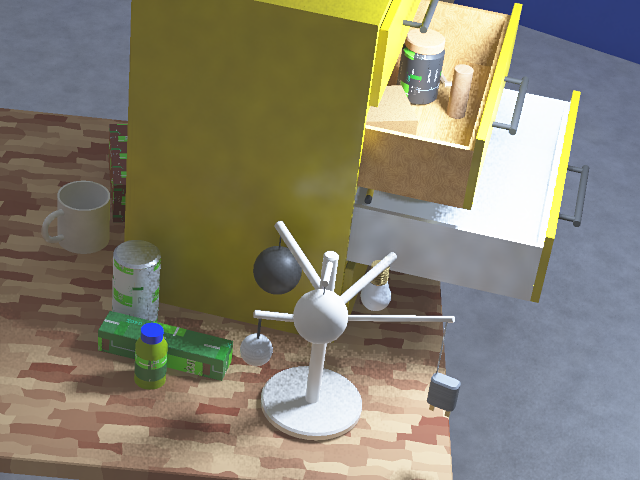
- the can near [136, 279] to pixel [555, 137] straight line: 0.73m
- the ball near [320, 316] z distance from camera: 1.74m
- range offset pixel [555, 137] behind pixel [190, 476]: 0.44m
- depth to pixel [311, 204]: 1.99m
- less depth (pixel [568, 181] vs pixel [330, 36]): Pixel [330, 36]
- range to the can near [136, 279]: 2.03m
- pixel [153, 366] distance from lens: 1.97m
